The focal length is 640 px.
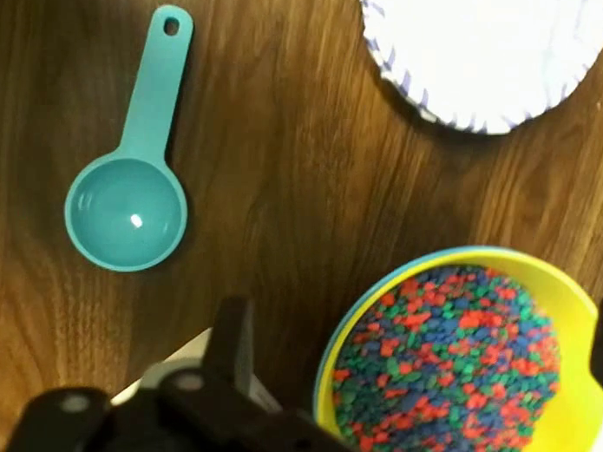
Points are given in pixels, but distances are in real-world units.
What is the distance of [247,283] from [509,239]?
0.580 ft

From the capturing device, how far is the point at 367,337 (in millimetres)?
359

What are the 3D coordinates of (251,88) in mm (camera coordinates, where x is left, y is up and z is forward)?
(29, 79, 371)

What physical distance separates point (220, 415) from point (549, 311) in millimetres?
326

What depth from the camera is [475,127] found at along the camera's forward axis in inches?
14.14

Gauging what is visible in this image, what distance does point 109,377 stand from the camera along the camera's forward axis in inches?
15.29

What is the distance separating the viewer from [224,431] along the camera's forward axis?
9.5 centimetres

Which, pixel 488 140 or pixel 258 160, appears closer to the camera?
pixel 258 160

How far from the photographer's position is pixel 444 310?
1.209 feet

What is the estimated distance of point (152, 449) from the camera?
0.110 meters

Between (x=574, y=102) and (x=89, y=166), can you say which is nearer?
(x=89, y=166)

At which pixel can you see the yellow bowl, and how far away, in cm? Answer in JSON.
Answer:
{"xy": [574, 419], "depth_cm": 38.5}

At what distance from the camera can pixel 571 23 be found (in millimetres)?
371

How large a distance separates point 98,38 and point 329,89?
132 mm

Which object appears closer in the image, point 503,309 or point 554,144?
point 503,309

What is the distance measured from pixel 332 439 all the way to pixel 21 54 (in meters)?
0.320

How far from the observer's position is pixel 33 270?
0.367 meters

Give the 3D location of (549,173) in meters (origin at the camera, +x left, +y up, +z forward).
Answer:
(-0.163, 0.035, 0.420)
